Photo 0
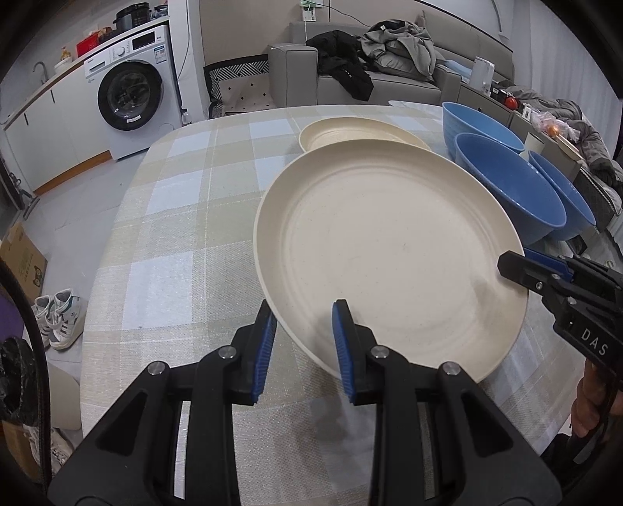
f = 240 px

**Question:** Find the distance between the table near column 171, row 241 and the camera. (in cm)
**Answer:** 26.2 cm.

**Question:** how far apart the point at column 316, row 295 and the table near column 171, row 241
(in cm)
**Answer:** 20.9 cm.

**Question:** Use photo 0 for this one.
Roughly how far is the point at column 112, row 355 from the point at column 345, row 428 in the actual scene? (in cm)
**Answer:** 22.9 cm.

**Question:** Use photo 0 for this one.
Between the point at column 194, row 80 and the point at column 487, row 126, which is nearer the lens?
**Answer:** The point at column 487, row 126.

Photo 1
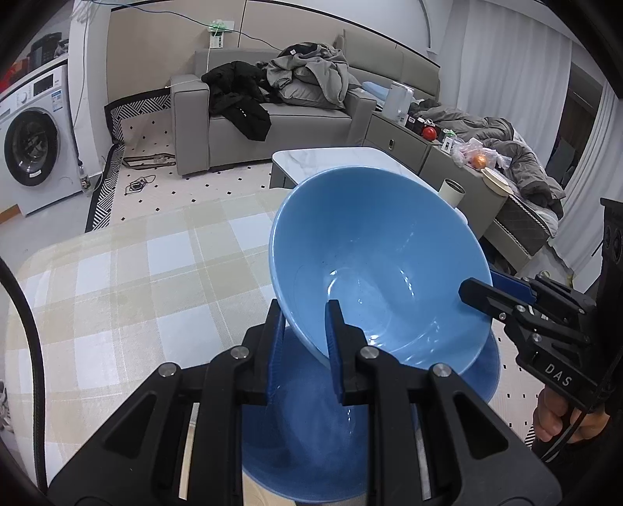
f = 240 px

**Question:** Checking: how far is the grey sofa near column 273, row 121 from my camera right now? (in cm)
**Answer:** 163.2 cm.

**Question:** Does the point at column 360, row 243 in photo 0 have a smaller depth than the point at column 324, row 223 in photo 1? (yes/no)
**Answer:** Yes.

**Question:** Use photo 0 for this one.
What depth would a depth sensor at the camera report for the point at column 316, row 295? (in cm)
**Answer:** 14.6 cm.

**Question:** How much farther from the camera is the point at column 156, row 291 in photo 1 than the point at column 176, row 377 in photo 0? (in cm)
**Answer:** 30.9 cm.

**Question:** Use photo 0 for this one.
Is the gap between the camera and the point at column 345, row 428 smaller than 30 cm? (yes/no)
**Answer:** Yes.

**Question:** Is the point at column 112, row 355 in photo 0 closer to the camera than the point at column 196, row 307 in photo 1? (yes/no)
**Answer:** Yes.

